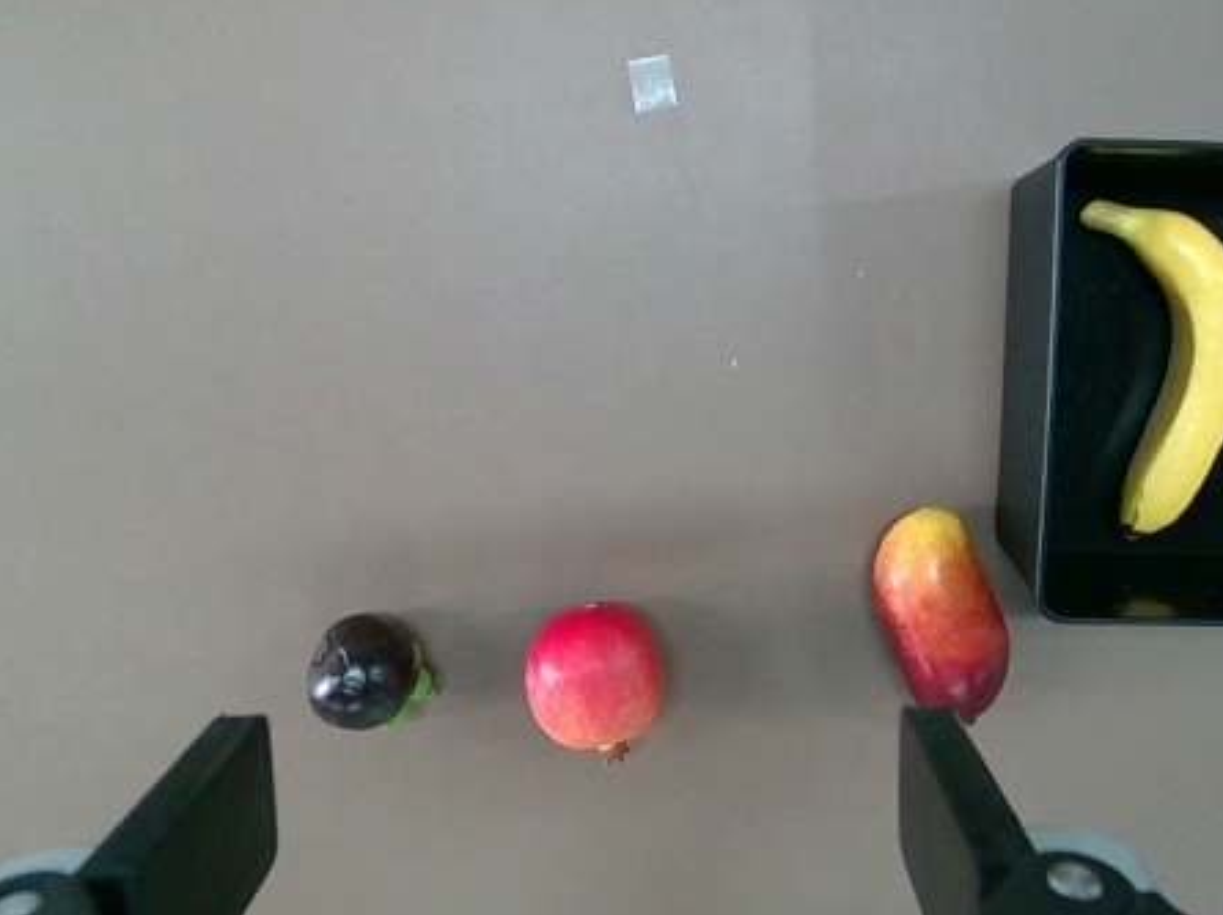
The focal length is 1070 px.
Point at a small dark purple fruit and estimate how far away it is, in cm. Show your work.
Pixel: (369, 671)
Edges: (308, 700), (418, 645)
Span in the image = sqrt((418 - 308)**2 + (700 - 645)**2) = 123 px
True span ~ 6.5 cm
Distance = focal length * true span / span in the image = 1070 * 6.5 / 123 = 56.5 cm
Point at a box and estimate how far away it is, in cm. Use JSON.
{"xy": [1034, 377], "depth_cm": 55.1}
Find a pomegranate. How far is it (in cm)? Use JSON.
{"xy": [592, 677], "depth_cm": 56.8}
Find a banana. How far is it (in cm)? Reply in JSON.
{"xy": [1188, 364], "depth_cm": 58.7}
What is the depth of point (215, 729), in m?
0.14
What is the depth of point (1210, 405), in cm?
57.9
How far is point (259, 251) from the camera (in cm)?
61.7
